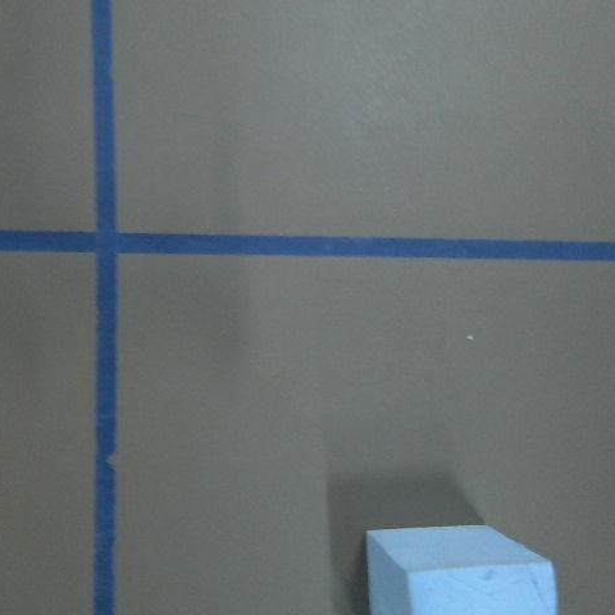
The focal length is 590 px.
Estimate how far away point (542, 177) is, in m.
0.310
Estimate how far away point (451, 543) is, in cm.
26.9
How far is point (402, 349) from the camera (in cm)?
29.9
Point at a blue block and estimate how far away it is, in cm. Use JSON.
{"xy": [460, 569], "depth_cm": 23.6}
